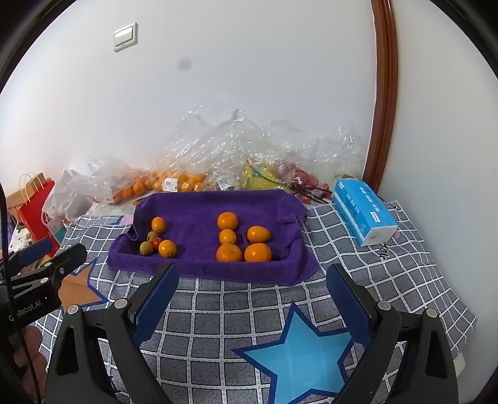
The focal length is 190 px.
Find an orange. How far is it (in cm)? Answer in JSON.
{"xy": [256, 253], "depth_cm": 29.1}
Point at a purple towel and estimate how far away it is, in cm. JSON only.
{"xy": [190, 215], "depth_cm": 42.3}
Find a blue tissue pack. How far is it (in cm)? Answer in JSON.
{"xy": [370, 222], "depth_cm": 30.4}
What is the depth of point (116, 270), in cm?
29.2
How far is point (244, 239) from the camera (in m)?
0.359
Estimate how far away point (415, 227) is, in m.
0.394
